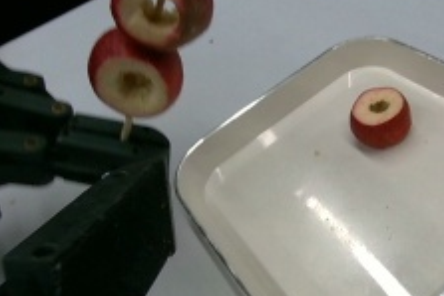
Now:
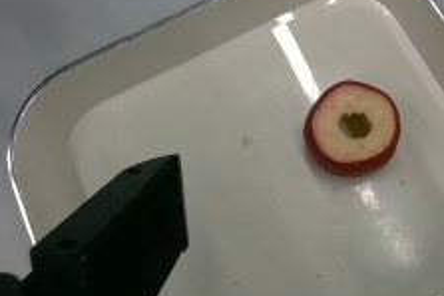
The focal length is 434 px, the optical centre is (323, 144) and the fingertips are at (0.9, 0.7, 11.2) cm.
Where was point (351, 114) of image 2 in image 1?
[375, 103]
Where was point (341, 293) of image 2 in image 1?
[405, 212]
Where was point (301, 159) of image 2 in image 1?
[354, 149]
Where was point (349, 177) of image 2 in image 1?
[389, 148]
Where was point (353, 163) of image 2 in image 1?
[383, 122]
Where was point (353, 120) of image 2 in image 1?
[377, 106]
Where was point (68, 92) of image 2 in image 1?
[202, 159]
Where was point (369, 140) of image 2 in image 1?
[389, 109]
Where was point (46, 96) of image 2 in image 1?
[190, 162]
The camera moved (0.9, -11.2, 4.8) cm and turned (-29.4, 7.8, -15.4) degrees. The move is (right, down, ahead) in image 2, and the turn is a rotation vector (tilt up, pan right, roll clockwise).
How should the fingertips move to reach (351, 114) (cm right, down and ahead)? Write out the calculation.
Match in image 1: (375, 103)
Lens distortion: small
Corrected for the turn = (375, 103) rotated by (29.4, -7.8, 15.4) degrees = (364, -141)
Shift in y = -141 - 114 = -255 px
Pixels from centre = -141 - 144 = -285 px
Depth = (focal length × move down - pixels from centre × move ahead) / shift = (434 × (-11.2) - (-285) × 4.8) / (-255) = (-4860.8 - (-1368)) / (-255) = -3492.8 / (-255) = 13.7 cm
Right of the camera = (x - centre x) × depth / focal length = (351 - 323) × 13.7 / 434 = 0.9 cm
Down from the camera = (y - centre y) × depth / focal length = (114 - 144) × 13.7 / 434 = -0.9 cm
Offset = (right, down, depth) - fingertips = (0.9, -0.9, 13.7) - (0.9, 0.7, 11.2) = (0.0, -1.6, 2.5) cm
Would closing now pinch that exact spot? no
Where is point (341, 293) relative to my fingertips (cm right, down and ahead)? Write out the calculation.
Match in image 1: (405, 212)
Lens distortion: small
Corrected for the turn = (405, 212) rotated by (29.4, -7.8, 15.4) degrees = (356, -3)
Shift in y = -3 - 293 = -296 px
Pixels from centre = -3 - 144 = -147 px
Depth = (focal length × move down - pixels from centre × move ahead) / shift = (434 × (-11.2) - (-147) × 4.8) / (-296) = (-4860.8 - (-705.6)) / (-296) = -4155.2 / (-296) = 14.0 cm
Right of the camera = (x - centre x) × depth / focal length = (341 - 323) × 14.0 / 434 = 0.6 cm
Down from the camera = (y - centre y) × depth / focal length = (293 - 144) × 14.0 / 434 = 4.8 cm
Offset = (right, down, depth) - fingertips = (0.6, 4.8, 14.0) - (0.9, 0.7, 11.2) = (-0.3, 4.1, 2.8) cm
Would closing now pinch that exact spot? no
